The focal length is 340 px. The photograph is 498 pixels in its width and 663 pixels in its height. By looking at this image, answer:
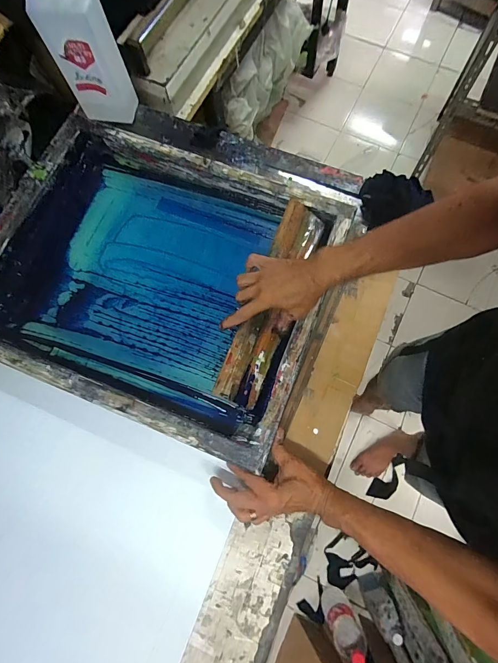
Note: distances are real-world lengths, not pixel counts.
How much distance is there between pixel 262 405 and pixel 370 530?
21.2cm

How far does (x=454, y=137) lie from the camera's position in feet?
4.577

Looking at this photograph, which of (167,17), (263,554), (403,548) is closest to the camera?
(403,548)

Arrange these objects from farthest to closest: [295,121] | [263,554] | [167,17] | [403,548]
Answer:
[295,121] > [167,17] > [263,554] > [403,548]

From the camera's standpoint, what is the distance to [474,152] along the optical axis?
141.4 centimetres

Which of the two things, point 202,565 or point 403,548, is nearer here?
point 403,548

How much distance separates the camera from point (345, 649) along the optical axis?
33.88 inches

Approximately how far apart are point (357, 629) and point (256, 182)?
3.819 feet

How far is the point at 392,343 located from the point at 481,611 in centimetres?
111.5

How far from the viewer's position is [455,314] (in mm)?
1359

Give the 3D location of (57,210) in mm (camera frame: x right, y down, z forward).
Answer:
(-349, -221, 630)

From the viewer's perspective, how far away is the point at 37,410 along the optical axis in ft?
1.784

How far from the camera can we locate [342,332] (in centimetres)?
55.9

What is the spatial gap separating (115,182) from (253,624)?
29.54 inches

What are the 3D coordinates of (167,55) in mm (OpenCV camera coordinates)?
(-173, -591, 734)

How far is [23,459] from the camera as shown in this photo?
1.749 ft

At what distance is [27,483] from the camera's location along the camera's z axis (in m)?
0.526

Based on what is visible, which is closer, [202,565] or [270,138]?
[202,565]

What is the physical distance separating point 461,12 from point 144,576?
2498 millimetres

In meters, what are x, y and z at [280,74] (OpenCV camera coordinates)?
(0.105, -0.843, 1.110)

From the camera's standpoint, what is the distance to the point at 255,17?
82.1cm

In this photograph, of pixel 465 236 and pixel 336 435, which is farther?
pixel 336 435

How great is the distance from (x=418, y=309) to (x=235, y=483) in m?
1.173
